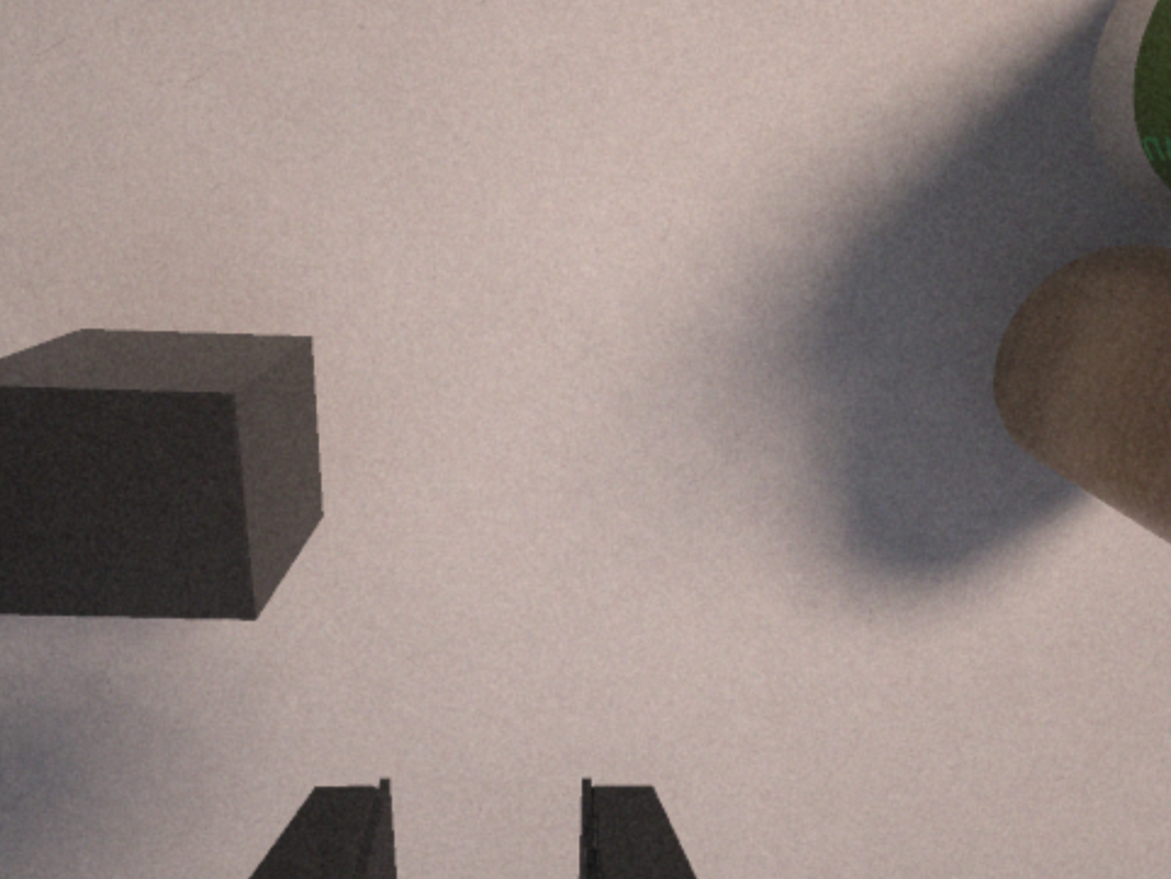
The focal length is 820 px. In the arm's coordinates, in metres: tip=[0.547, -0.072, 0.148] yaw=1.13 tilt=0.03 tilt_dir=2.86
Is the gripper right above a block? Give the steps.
Block: pixel (135, 473)
Where the gripper would land: (530, 419)
Gap right in the image ≈ -0.073 m
Gap up in the image ≈ 0.005 m, ignoring height (the point only appears below the landing spot because of the viewpoint)
Image right, in the arm's axes = (cos(yaw), sin(yaw)) = (cos(1.13), sin(1.13)) = (0.427, 0.904)
Image up, in the arm's axes = (-sin(yaw), cos(yaw)) = (-0.904, 0.427)
Move = gap right × image right + gap up × image up = -0.073 × (0.427, 0.904) + 0.005 × (-0.904, 0.427) = (-0.036, -0.064) m
Target = tip + move = (0.547, -0.072) + (-0.036, -0.064) = (0.511, -0.136) m
Distance to move = √((-0.036)² + (-0.064)²) = 0.073 m
Lined up (within 0.02 m)? 0.073 ≥ 0.02, so no
